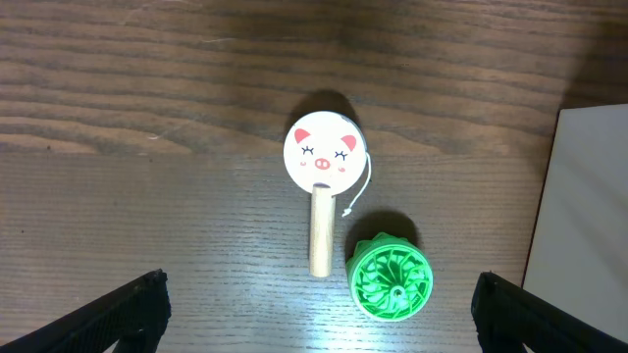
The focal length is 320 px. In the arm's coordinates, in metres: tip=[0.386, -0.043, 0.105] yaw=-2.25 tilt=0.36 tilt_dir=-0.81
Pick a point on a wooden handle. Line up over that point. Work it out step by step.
Wooden handle: pixel (324, 200)
Spot straight below the gripper: (306, 210)
Gap right in the picture ≈ 0.010 m
Gap up in the picture ≈ 0.010 m
Picture right, in the arm's axes = (cos(yaw), sin(yaw)) = (cos(-2.25), sin(-2.25)) = (-0.628, -0.778)
Picture up, in the arm's axes = (-sin(yaw), cos(yaw)) = (0.778, -0.628)
Move = gap right · picture right + gap up · picture up = 0.010 · (-0.628, -0.778) + 0.010 · (0.778, -0.628) = (0.002, -0.014) m
Goal = tip + move = (0.386, -0.043) + (0.002, -0.014) = (0.388, -0.057) m
Distance to move = √(0.002² + (-0.014)²) = 0.014 m
Already lined up (within 0.02 m)? 0.014 < 0.02, so yes
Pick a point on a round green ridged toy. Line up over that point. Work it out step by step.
Round green ridged toy: pixel (389, 270)
Spot straight below the gripper: (306, 210)
Gap right in the picture ≈ 0.049 m
Gap up in the picture ≈ -0.031 m
Picture right, in the arm's axes = (cos(yaw), sin(yaw)) = (cos(-2.25), sin(-2.25)) = (-0.628, -0.778)
Picture up, in the arm's axes = (-sin(yaw), cos(yaw)) = (0.778, -0.628)
Move = gap right · picture right + gap up · picture up = 0.049 · (-0.628, -0.778) + (-0.031) · (0.778, -0.628) = (-0.055, -0.019) m
Goal = tip + move = (0.386, -0.043) + (-0.055, -0.019) = (0.331, -0.062) m
Distance to move = √((-0.055)² + (-0.019)²) = 0.058 m
Already lined up (within 0.02 m)? 0.058 ≥ 0.02, so no
